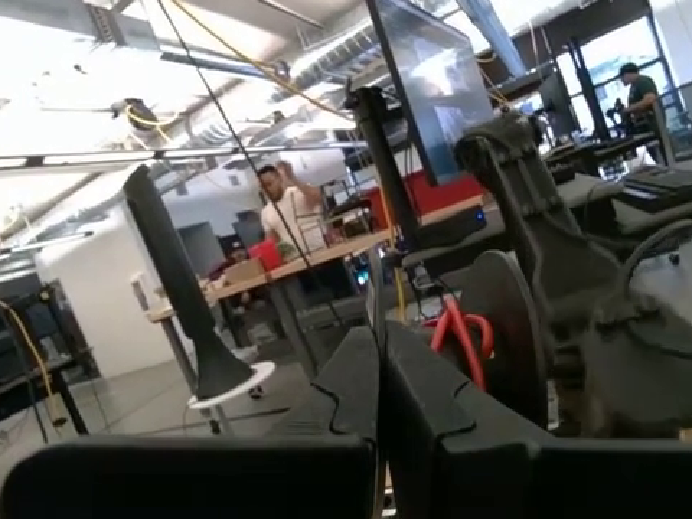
Q1. Camera-wise, the spot at pixel (55, 71) or the spot at pixel (59, 336), which is closer? Answer in JSON.
A1. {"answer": "spot at pixel (59, 336)"}

Q2. What's the range from the camera to the spot at pixel (251, 402) in meters? Roughly is fine. Answer in JSON.
A2. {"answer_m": 3.6}

Q3. Depth difference? the spot at pixel (639, 43) vs. the spot at pixel (65, 421). Give it in meters. Roughly is fine. Answer in JSON.
A3. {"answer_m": 2.8}

Q4. The spot at pixel (359, 38): more than 2 metres from the lens or not? Answer in JSON.
A4. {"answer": true}

Q5. how far is it the spot at pixel (55, 71) to the spot at pixel (359, 38)
Give it in meters. Roughly is fine. Answer in JSON.
A5. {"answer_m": 2.6}

Q6. is the spot at pixel (624, 196) closer than 0.7 metres to the camera
Answer in JSON.
A6. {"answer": false}

Q7. What distance is there between the spot at pixel (65, 421) and the spot at pixel (624, 196) in meters? Roughly is fine. Answer in JSON.
A7. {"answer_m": 2.6}

Q8. Please give distance of the spot at pixel (251, 402) from the spot at pixel (639, 43). Give it in meters. Roughly is fine. Answer in JSON.
A8. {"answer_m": 5.4}

